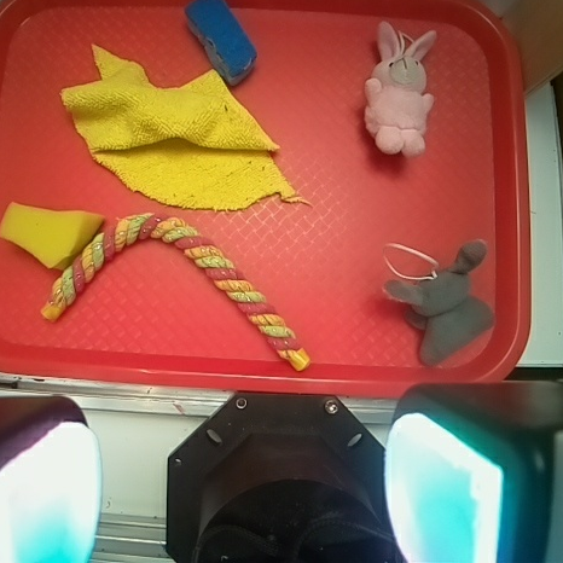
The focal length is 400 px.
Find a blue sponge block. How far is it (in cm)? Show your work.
Pixel: (221, 33)
Opposite edges: (204, 49), (240, 25)
Size in the image = sqrt((240 - 204)^2 + (49 - 25)^2) = 43 px
Physical size: about 3.1 cm
Depth = focal length * physical size / size in the image = 400 * 3.1 / 43 = 28.8 cm
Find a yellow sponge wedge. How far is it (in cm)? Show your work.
Pixel: (46, 234)
Opposite edges: (45, 265), (52, 210)
Size in the image = sqrt((52 - 45)^2 + (265 - 210)^2) = 55 px
Physical size: about 3.9 cm
Depth = focal length * physical size / size in the image = 400 * 3.9 / 55 = 28.4 cm
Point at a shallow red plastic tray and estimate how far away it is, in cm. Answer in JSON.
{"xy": [343, 344], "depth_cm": 27.9}
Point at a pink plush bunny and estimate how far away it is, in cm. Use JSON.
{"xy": [399, 92], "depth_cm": 25.8}
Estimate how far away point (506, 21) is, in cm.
28.0
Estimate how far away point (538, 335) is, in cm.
27.6
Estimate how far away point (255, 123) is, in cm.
27.7
